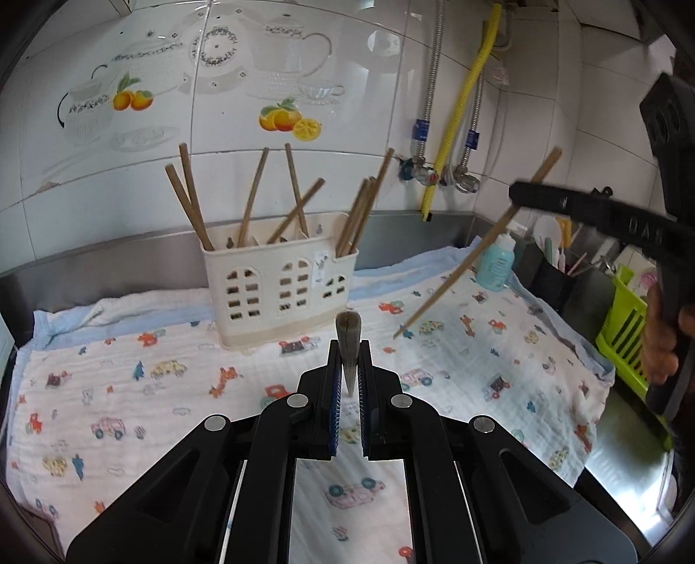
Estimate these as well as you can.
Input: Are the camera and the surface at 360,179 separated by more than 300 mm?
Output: Yep.
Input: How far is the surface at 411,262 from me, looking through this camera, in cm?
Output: About 57.9 cm.
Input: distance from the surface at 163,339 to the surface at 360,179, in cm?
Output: About 41.2 cm.
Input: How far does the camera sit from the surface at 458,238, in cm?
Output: About 65.5 cm.
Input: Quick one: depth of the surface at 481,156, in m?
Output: About 0.564 m.
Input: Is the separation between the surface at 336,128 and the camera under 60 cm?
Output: Yep.
